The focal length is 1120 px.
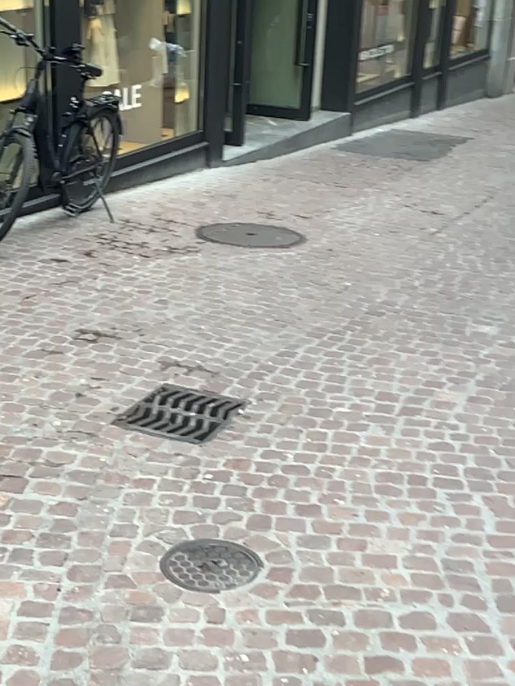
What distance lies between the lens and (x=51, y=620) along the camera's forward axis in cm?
288

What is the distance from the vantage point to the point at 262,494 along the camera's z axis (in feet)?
12.1

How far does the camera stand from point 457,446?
13.5 feet

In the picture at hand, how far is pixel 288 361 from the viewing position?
4.96 meters

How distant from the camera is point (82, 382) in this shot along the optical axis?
15.0 feet

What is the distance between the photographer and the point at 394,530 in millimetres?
3460

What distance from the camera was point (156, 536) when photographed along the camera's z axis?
3.37m

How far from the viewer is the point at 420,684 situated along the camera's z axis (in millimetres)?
2694

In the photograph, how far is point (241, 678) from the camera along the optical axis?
2.69 meters
